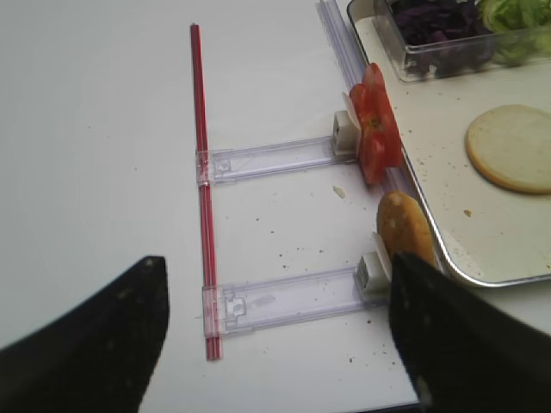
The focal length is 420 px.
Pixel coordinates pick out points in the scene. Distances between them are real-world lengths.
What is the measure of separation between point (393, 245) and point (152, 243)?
0.663 ft

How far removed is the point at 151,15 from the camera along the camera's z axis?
0.549 m

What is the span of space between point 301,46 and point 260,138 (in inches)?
5.73

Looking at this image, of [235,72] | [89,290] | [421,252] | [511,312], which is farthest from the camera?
[235,72]

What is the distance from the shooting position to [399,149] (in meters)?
0.340

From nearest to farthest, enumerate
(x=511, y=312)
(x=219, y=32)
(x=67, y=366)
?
(x=67, y=366), (x=511, y=312), (x=219, y=32)

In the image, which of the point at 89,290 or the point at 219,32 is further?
the point at 219,32

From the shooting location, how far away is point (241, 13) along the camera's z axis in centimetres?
54.1

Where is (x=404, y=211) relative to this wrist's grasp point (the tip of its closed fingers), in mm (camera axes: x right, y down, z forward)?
(80, -12, 147)

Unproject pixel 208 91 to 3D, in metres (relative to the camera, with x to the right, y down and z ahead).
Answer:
(-0.075, -0.105, 0.467)

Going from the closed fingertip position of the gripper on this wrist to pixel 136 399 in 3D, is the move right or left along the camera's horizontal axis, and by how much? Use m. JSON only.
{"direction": "left", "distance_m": 0.033}

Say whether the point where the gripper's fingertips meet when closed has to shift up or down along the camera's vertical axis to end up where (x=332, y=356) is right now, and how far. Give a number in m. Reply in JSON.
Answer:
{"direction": "down", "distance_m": 0.095}

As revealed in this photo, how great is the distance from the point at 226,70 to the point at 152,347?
415 mm

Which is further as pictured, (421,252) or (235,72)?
(235,72)

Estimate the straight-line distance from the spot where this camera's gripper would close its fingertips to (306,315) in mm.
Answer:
216

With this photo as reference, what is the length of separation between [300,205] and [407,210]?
0.127 m

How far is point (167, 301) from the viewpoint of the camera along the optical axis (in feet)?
0.396

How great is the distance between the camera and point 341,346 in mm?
311

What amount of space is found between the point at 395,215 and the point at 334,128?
139 millimetres

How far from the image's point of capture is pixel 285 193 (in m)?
0.387

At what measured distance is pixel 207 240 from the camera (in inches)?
14.35

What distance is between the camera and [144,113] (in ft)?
1.487

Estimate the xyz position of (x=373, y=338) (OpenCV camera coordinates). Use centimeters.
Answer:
(7.1, 11.2, 31.3)

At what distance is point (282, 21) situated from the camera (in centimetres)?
52.6

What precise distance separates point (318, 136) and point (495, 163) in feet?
0.527

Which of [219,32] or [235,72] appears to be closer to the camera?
[235,72]

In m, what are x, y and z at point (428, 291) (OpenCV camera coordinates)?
(0.034, 0.023, 0.094)
